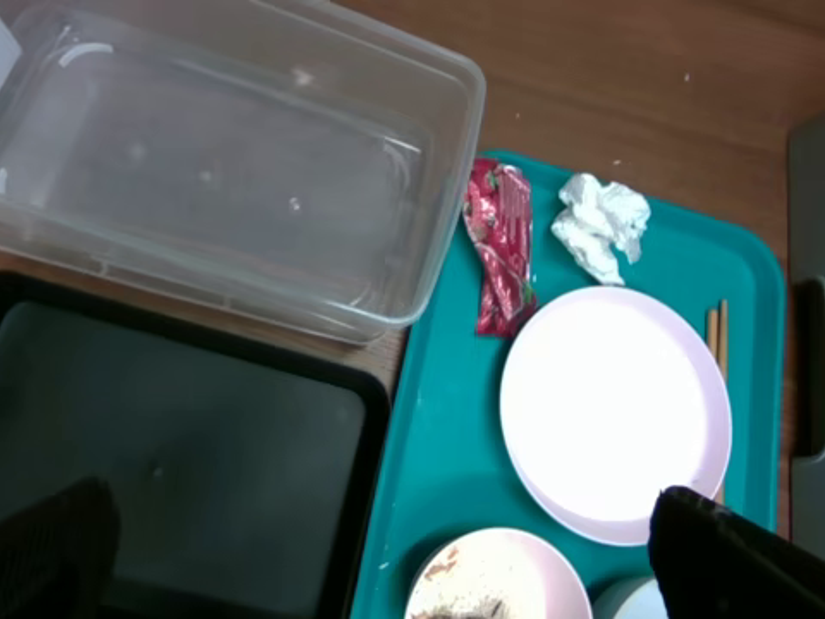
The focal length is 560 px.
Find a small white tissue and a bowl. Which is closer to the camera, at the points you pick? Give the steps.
Small white tissue: at (604, 217), depth ≈ 42.6 cm
Bowl: at (497, 568), depth ≈ 37.6 cm
Depths: 37.6 < 42.6
Answer: bowl
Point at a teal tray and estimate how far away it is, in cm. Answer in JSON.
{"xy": [451, 490], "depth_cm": 39.3}
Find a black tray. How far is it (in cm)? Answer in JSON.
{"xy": [73, 387], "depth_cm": 36.5}
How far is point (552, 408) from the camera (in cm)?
41.6
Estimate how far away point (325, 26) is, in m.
0.348
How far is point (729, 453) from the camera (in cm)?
41.4
